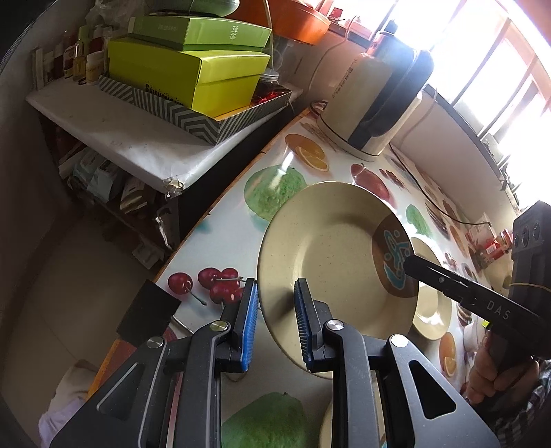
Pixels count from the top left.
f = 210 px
Calculate the distance from the fruit-print table at x=220, y=237 to the beige plate at x=330, y=248.
1: 14.5 cm
2: 5.8 cm
3: 9.2 cm
3
distance camera the spot at x=222, y=226
1: 59.0 cm
2: 32.9 cm
3: 18.4 cm
4: 105.6 cm
3
Which is the more distant of the fruit-print table at x=220, y=237 and the beige plate at x=330, y=248?
1: the beige plate
2: the fruit-print table
2
Tell me the distance from the viewpoint to the spot at x=262, y=190.
1: 11.1 cm
2: 22.1 cm
3: 15.7 cm
4: 31.1 cm
2
Which of the spot at x=214, y=252 or the spot at x=117, y=279 is the shorter distance from the camera?
1: the spot at x=214, y=252
2: the spot at x=117, y=279
1
checking depth order, the spot at x=147, y=216 or the spot at x=393, y=90 nearer the camera?
1: the spot at x=147, y=216
2: the spot at x=393, y=90
2
how far is the spot at x=117, y=279 from the spot at x=214, y=252 in real life
1: 71.5 cm
2: 129.0 cm
1
